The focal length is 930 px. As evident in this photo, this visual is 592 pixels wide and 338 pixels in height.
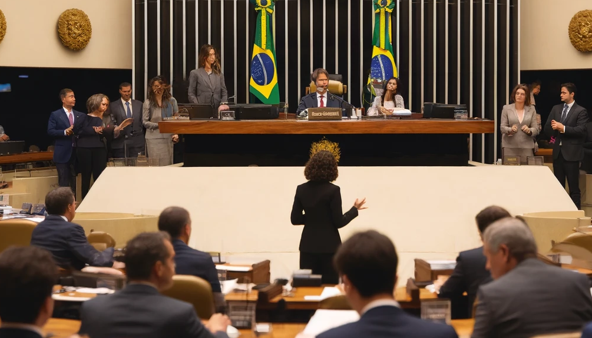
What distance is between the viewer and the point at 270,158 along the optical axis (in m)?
9.37

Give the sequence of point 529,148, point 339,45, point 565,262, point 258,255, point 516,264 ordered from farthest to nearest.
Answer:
point 339,45 → point 529,148 → point 258,255 → point 565,262 → point 516,264

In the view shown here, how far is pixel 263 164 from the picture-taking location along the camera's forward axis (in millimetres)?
9367

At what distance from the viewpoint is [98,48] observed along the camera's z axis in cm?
1415

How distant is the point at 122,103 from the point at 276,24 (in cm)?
355

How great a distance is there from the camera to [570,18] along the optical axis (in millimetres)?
13948

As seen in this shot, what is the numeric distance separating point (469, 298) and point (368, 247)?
2002 millimetres

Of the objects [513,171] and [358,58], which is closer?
[513,171]

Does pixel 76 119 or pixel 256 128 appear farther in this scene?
pixel 76 119

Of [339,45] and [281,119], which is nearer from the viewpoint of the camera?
[281,119]

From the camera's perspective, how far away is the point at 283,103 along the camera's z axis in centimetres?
1314

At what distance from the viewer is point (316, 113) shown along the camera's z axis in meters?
9.13

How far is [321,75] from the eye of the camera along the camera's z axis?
9.65 meters

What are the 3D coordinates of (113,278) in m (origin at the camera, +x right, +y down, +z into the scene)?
(-0.90, 0.54, 4.65)

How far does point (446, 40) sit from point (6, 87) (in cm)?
774

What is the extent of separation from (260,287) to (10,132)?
1301 cm

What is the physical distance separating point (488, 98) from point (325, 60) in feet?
8.28

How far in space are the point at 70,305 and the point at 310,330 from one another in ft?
4.78

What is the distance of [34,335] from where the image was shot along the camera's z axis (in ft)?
8.48

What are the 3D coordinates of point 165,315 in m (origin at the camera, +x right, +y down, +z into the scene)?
(-0.46, 0.51, 3.32)

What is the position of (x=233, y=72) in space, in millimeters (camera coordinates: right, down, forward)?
(-928, -1434, 13855)

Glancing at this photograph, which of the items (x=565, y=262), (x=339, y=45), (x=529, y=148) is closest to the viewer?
(x=565, y=262)

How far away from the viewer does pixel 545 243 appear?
776cm
